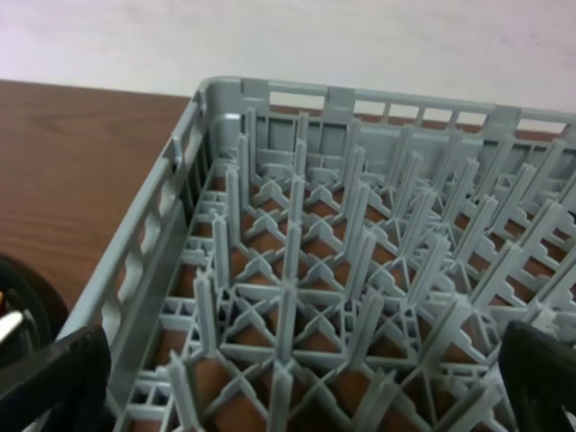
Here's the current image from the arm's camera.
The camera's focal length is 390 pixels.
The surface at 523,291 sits 0.354 m from the camera.
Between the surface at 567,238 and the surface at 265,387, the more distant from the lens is the surface at 567,238.
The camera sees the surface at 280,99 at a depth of 0.480 m.
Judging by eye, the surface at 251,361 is 0.291 m from the camera.
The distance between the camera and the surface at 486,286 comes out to 0.298 m.
